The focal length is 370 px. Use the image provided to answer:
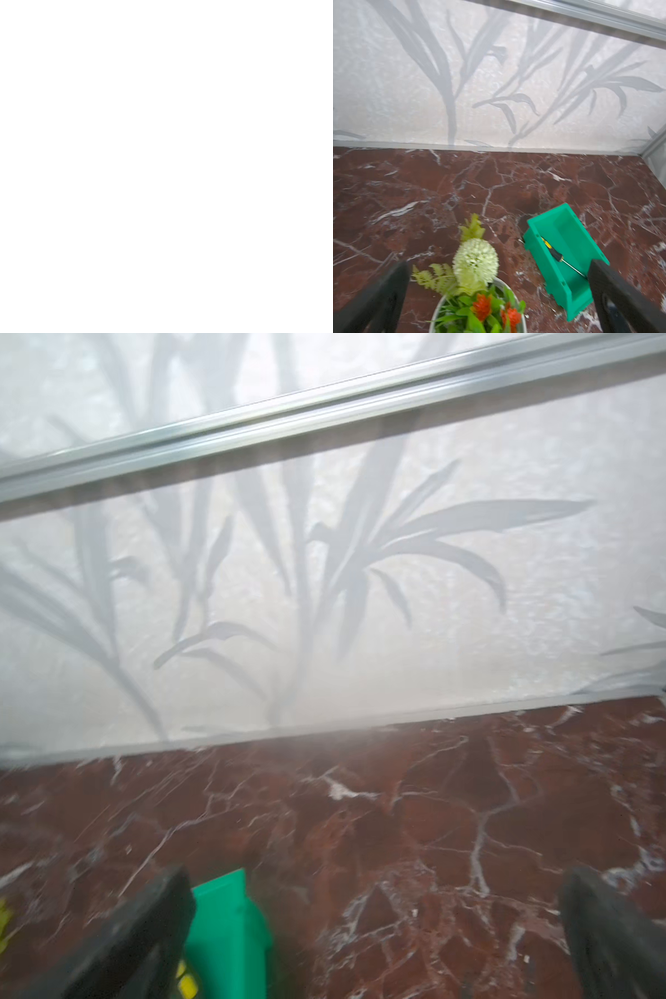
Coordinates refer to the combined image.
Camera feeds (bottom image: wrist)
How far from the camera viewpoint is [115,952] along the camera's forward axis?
2.85 inches

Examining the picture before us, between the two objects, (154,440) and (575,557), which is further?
(575,557)

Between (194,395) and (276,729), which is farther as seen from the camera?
(276,729)

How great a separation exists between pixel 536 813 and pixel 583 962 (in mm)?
372

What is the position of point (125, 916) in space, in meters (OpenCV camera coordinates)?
(-0.041, 0.047, 0.080)

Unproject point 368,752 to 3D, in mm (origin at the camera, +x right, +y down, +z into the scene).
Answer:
(52, 113, 524)

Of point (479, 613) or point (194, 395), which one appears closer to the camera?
point (194, 395)

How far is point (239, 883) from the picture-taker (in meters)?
0.354

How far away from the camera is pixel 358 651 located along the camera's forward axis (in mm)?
536

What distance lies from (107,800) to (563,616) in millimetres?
690

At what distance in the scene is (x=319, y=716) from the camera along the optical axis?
615 mm

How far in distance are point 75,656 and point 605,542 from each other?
73.6 centimetres

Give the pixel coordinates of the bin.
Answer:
[227,922]

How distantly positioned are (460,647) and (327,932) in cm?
35.3

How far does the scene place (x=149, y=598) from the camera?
531mm

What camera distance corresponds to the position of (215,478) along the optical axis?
1.405 feet

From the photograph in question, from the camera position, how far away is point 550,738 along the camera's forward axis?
1.499ft

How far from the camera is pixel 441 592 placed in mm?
467
